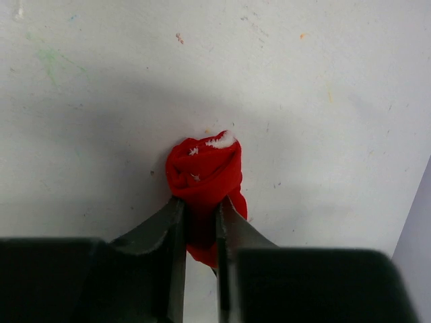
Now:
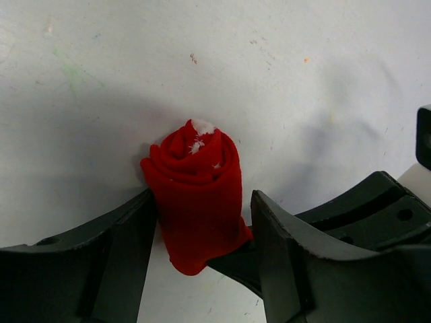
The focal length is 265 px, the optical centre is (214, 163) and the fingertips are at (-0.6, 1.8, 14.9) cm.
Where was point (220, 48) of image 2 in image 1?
[208, 26]
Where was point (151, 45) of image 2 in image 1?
[132, 25]
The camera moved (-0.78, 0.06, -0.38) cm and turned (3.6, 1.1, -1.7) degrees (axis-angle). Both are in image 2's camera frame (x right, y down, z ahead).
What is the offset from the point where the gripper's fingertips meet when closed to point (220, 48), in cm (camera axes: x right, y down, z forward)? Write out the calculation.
Match in image 1: (208, 26)
Lens distortion: small
With the camera's turn undone = (208, 26) rotated by (-3.6, -1.1, 1.7) degrees = (207, 46)
Parallax in x = 207 - 220 = -13 px
Pixels from centre = 207 - 214 = -7 px
Depth = (focal length * move right - pixels from centre * move ahead) / parallax = (265 * (-0.78) - (-7) * (-0.38)) / (-13) = (-206.7 - 2.66) / (-13) = -209.36 / (-13) = 16.1 cm
Right of the camera = (x - centre x) * depth / focal length = (220 - 214) * 16.1 / 265 = 0.4 cm
Down from the camera = (y - centre y) * depth / focal length = (48 - 163) * 16.1 / 265 = -7.0 cm
From the fingertips = (right, down, depth) - fingertips = (0.4, -7.0, 16.1) - (-0.6, 1.8, 14.9) = (1.0, -8.8, 1.2) cm
Between the fingers? no
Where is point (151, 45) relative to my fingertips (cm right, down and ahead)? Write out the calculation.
Match in image 1: (132, 25)
Lens distortion: small
With the camera's turn undone = (132, 25) rotated by (-3.6, -1.1, 1.7) degrees = (133, 42)
Parallax in x = 133 - 151 = -18 px
Pixels from centre = 133 - 214 = -81 px
Depth = (focal length * move right - pixels from centre * move ahead) / parallax = (265 * (-0.78) - (-81) * (-0.38)) / (-18) = (-206.7 - 30.78) / (-18) = -237.48 / (-18) = 13.2 cm
Right of the camera = (x - centre x) * depth / focal length = (151 - 214) * 13.2 / 265 = -3.1 cm
Down from the camera = (y - centre y) * depth / focal length = (45 - 163) * 13.2 / 265 = -5.9 cm
From the fingertips = (right, down, depth) - fingertips = (-3.1, -5.9, 13.2) - (-0.6, 1.8, 14.9) = (-2.5, -7.7, -1.7) cm
Between the fingers? no
